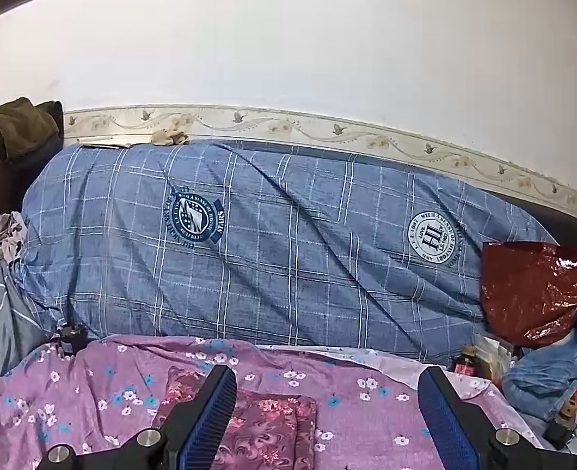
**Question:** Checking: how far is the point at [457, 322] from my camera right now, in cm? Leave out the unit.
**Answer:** 70.2

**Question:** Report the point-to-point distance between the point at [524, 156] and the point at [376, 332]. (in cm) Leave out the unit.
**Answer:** 90.6

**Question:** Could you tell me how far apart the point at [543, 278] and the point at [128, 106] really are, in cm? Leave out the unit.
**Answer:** 123.6

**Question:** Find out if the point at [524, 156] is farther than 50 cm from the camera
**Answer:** Yes

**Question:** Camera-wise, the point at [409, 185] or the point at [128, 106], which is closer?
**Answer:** point at [409, 185]

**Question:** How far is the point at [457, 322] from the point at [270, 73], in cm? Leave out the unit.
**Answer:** 85.9

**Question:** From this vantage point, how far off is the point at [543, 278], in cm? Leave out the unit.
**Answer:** 58.8

